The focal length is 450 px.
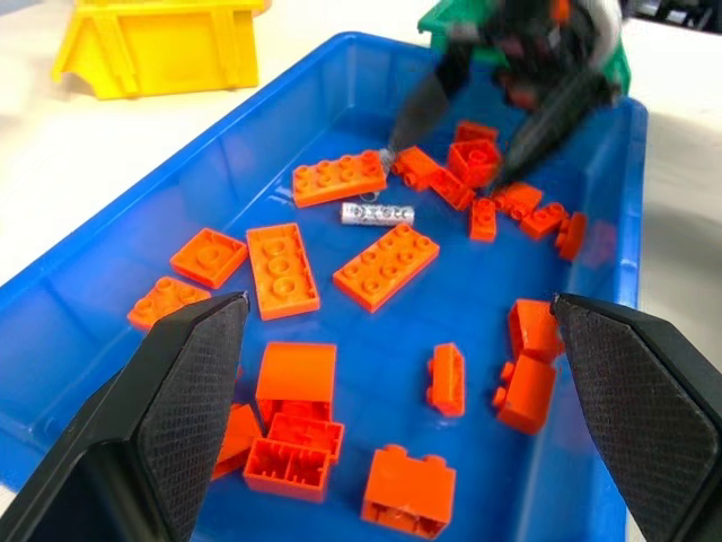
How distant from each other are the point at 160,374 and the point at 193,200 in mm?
199

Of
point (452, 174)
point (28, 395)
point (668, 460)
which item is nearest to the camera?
point (668, 460)

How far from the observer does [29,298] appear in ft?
0.577

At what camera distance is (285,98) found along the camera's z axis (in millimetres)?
295

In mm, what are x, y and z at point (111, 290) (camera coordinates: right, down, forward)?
(-119, 8, 211)

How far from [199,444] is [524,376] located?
0.167m

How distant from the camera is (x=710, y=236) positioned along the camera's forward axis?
0.985 ft

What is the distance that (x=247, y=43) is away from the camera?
14.75 inches

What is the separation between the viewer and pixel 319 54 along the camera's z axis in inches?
12.71

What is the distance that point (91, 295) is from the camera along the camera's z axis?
0.202 meters

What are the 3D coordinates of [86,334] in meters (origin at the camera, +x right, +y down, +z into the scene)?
(-0.127, 0.029, 0.205)

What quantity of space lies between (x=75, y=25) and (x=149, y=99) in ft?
0.243

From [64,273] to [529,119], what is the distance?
225 mm

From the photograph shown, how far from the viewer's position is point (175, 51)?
1.204 feet

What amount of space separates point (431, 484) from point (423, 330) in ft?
0.293

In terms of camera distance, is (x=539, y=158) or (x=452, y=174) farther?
(x=452, y=174)

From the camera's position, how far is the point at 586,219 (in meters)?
0.277

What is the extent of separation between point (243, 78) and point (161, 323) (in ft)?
1.239

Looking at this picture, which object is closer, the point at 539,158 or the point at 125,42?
the point at 539,158

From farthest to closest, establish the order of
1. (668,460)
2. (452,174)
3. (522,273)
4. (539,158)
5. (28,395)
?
(452,174)
(522,273)
(539,158)
(28,395)
(668,460)

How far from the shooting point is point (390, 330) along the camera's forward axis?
0.232 m

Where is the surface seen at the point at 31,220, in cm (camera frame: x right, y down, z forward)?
(-21.1, -3.4, 28.3)
